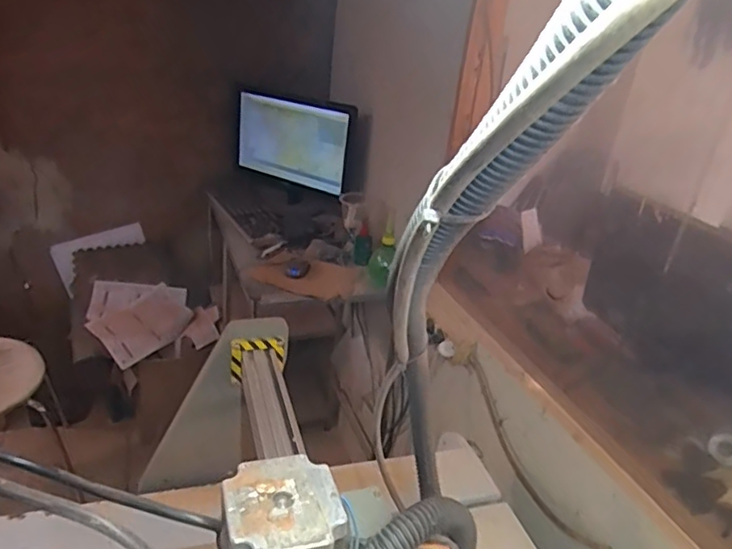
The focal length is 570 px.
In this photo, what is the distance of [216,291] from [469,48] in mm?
1271

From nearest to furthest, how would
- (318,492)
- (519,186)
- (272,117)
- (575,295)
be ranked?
1. (318,492)
2. (575,295)
3. (272,117)
4. (519,186)

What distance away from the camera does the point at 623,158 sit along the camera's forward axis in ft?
7.015

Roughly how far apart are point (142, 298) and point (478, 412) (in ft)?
3.722

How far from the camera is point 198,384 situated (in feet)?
2.326

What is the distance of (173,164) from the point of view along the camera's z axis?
1.790 metres

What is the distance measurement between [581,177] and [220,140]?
1.320 metres

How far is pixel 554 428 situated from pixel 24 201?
5.215 ft

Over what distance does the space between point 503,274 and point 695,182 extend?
1.241 m

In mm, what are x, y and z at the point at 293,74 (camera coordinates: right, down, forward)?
(-238, -649, 1823)

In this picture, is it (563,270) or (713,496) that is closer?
(713,496)

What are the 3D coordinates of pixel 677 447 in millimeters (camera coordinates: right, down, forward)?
(518, 289, 989)

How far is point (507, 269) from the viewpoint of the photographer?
1504 mm

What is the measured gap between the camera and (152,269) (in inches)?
73.77

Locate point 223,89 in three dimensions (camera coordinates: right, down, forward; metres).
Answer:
(-0.446, -0.577, 1.731)

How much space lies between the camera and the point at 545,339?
1238 millimetres

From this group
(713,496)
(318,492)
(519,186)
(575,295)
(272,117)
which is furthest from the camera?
(519,186)

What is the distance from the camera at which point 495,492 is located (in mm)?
809

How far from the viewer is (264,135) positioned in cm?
168.0

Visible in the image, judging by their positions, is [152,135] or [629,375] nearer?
[629,375]

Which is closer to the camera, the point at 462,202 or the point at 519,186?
the point at 462,202

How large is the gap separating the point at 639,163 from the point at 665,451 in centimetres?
146.3

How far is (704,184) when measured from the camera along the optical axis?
7.516ft
